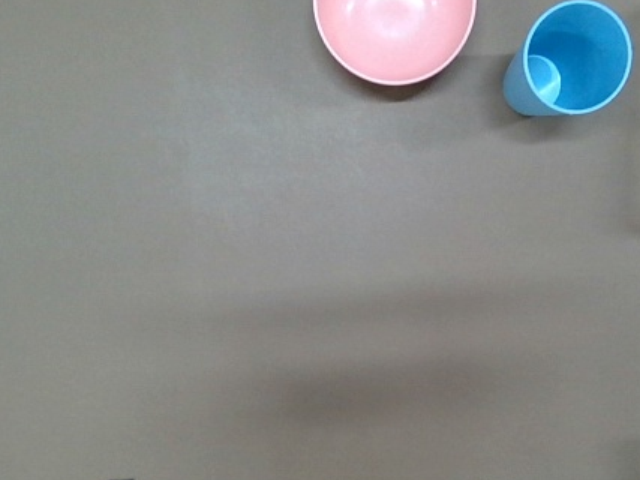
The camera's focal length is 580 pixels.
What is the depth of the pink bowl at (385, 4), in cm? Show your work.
Physical size ~ 13.5 cm
Endpoints: (314, 4), (475, 4)
Size in the image = 475 - 314 = 161 px
Distance = focal length * physical size / size in the image = 580 * 13.5 / 161 = 48.6 cm
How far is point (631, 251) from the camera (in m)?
0.565
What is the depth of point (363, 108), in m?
0.540
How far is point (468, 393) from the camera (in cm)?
58.1
